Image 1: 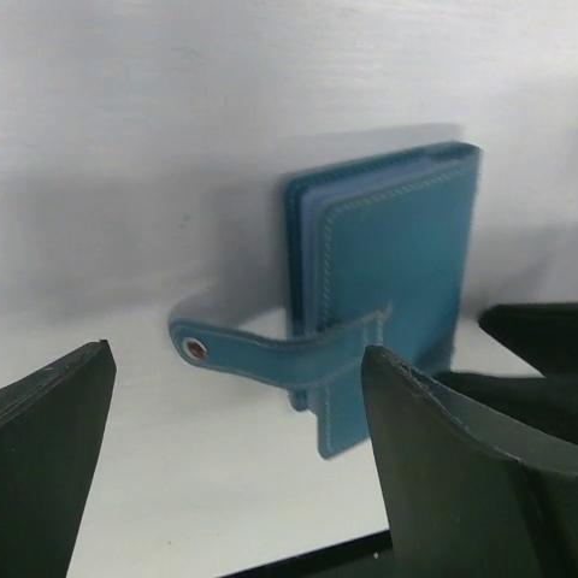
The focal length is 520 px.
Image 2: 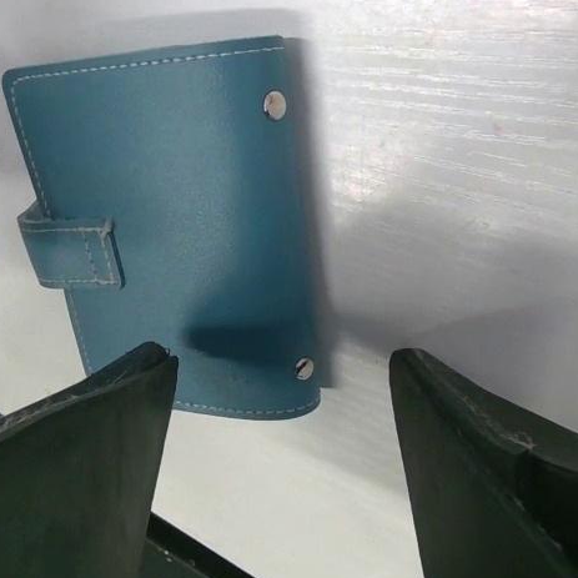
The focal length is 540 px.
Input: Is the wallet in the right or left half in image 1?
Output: Right.
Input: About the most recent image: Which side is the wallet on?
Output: Left.
